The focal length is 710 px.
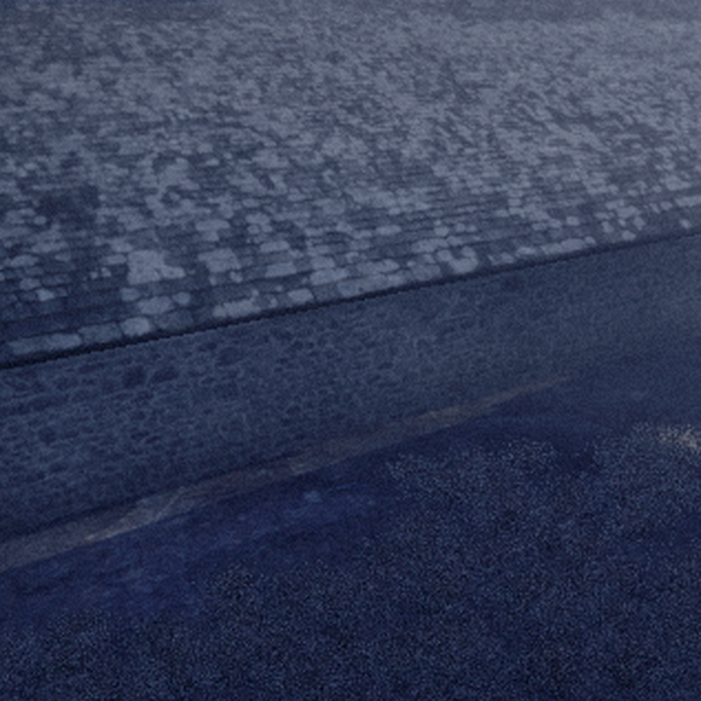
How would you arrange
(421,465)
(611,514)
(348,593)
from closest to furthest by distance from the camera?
(348,593), (611,514), (421,465)

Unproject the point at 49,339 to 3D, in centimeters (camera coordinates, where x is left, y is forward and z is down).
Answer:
(476, 1126, -10)

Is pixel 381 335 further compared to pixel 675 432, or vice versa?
pixel 381 335

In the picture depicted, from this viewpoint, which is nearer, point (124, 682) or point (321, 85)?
point (124, 682)

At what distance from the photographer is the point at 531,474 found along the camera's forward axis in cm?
1219

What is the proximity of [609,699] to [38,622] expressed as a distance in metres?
7.12

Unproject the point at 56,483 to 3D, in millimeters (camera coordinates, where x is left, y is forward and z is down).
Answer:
(4996, 11677, 2289)

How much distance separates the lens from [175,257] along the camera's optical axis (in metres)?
13.0

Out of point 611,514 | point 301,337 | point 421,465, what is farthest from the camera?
point 301,337

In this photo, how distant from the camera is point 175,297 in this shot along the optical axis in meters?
12.5

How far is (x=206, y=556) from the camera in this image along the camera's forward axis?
1025 centimetres

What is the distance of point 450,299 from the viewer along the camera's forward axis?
49.6 ft

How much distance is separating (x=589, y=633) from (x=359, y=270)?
8.21 m

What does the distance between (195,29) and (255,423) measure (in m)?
9.08

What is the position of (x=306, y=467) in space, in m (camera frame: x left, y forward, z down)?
(0.84, 13.10, 2.26)

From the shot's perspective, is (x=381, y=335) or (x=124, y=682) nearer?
(x=124, y=682)

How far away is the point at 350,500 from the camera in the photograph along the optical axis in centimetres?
1168

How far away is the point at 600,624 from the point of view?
7.76 meters

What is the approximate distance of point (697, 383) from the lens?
16.0 metres

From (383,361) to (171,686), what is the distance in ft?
28.1

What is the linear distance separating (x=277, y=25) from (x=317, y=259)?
7.00m

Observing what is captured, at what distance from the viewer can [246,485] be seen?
41.1 feet

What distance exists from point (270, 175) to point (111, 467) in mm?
6599
